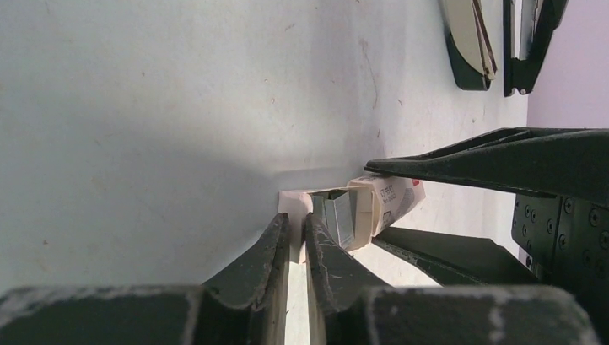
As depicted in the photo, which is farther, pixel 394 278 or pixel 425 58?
pixel 425 58

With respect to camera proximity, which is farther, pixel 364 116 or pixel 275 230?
pixel 364 116

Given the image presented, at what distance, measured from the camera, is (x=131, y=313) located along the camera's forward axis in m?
0.031

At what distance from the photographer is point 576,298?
0.442ft

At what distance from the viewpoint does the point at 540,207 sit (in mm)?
167

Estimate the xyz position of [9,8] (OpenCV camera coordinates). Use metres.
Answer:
(-0.068, -0.037, 0.082)

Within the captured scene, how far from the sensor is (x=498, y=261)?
0.166 m

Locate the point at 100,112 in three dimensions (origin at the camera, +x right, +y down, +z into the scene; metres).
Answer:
(-0.056, -0.016, 0.098)

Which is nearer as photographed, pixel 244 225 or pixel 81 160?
pixel 81 160

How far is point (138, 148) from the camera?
10.7 centimetres

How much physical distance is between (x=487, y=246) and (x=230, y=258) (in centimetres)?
12.8

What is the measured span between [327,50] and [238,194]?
88 mm

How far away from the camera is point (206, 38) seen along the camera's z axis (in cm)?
12.4

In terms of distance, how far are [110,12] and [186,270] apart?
82 mm

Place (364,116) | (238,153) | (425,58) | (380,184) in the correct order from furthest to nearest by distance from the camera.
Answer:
1. (425,58)
2. (364,116)
3. (380,184)
4. (238,153)

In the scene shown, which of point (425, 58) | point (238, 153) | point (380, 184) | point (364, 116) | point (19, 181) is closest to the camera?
point (19, 181)

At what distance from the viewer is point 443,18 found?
304 mm

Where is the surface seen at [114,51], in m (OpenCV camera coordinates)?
(-0.053, -0.034, 0.100)

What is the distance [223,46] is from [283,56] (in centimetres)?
3.2

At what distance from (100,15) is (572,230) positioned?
0.178 metres

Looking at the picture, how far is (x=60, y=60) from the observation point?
0.297 feet

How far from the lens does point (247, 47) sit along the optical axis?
0.139 m

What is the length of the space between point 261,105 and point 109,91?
0.195ft
